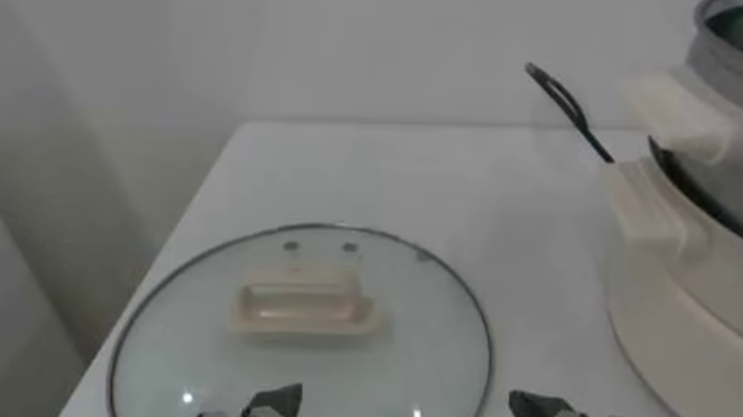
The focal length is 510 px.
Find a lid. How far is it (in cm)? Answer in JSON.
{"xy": [323, 307], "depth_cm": 36.2}
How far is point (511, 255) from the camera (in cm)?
46.5
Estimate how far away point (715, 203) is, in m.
0.268
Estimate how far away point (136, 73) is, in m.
0.631
